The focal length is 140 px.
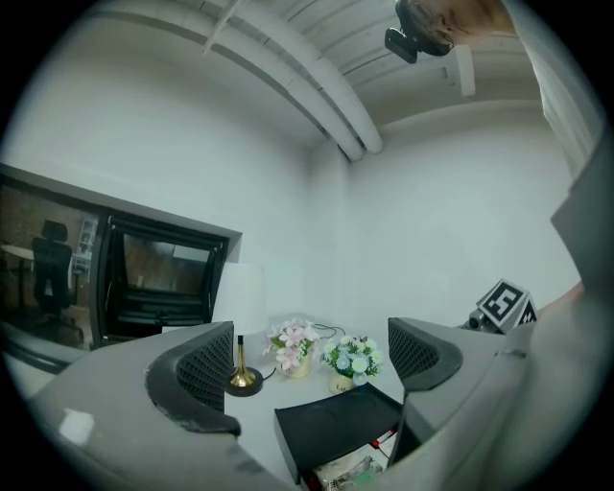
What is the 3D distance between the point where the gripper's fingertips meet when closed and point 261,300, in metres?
0.297

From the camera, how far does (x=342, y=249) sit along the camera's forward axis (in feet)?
3.654

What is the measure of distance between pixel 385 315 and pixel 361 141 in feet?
5.293

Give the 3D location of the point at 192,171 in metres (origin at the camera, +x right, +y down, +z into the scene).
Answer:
(-0.713, -0.463, 0.691)

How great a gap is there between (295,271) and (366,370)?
3.224 feet

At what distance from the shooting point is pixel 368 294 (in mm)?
1066

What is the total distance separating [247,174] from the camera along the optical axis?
3.219 ft

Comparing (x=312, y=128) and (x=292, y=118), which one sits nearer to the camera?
(x=292, y=118)

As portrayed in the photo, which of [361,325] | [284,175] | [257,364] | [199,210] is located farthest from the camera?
[284,175]

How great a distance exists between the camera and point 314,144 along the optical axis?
1446 millimetres

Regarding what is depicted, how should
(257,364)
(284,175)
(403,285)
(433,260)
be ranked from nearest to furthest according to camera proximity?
(257,364) → (433,260) → (403,285) → (284,175)

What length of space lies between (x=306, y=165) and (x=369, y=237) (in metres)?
1.022

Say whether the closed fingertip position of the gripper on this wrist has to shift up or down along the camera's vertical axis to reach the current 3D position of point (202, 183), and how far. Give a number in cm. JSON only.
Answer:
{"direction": "up", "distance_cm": 44.4}

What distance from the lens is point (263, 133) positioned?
1.089 metres

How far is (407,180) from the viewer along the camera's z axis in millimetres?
982

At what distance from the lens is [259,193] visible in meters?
1.045

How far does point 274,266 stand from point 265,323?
760 mm

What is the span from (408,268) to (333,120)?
1.308 meters

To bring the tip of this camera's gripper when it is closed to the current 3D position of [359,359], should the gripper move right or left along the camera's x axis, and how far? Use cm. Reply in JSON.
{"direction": "right", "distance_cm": 11.5}

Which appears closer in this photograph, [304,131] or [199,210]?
[199,210]

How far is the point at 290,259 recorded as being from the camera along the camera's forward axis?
3.975 feet

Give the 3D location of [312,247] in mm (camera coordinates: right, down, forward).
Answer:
(35, 15, 1264)

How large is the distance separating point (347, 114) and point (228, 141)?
93.8cm

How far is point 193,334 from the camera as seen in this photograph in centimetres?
5.1

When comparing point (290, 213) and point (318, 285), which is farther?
point (290, 213)

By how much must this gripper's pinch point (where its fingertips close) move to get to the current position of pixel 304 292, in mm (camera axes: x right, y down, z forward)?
(-40, 356, 1117)

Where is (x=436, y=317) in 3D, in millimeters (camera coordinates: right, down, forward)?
(840, 474, 710)
